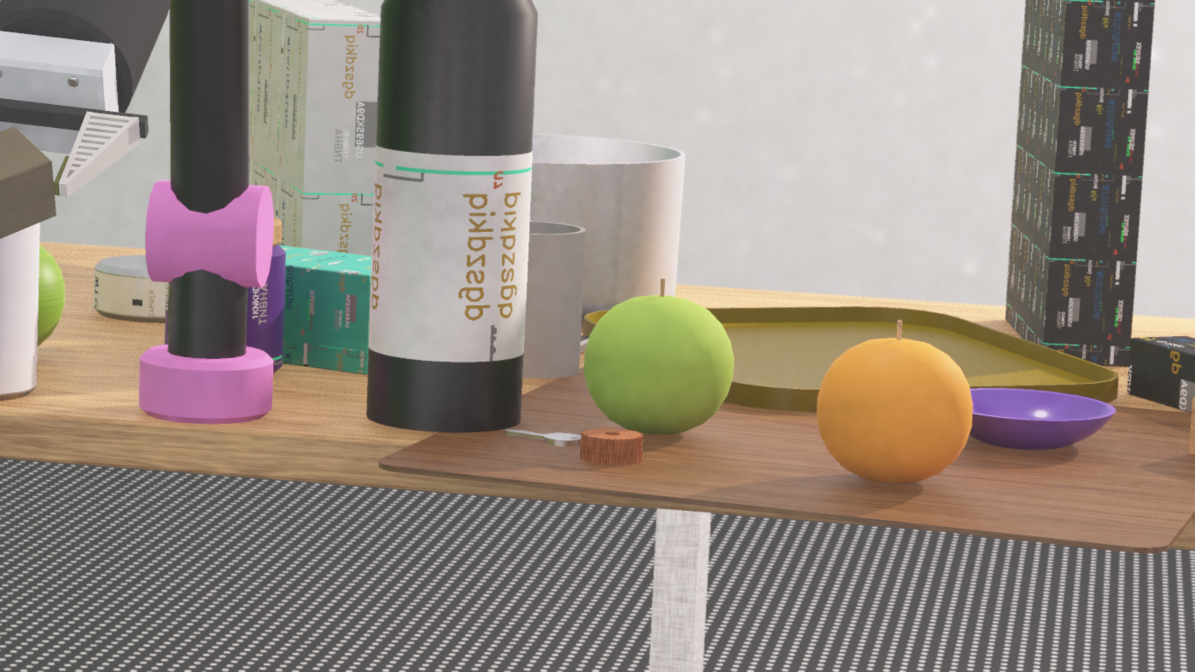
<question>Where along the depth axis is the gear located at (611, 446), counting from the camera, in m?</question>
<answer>About 1.81 m</answer>
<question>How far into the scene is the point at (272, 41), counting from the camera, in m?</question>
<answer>About 2.34 m</answer>
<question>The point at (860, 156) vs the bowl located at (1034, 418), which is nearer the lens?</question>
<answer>The bowl located at (1034, 418)</answer>
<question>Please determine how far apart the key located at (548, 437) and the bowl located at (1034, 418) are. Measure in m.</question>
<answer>About 0.30 m</answer>
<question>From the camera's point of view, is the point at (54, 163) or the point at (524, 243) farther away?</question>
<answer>The point at (54, 163)</answer>
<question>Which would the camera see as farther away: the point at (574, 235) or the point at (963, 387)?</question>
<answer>The point at (574, 235)</answer>
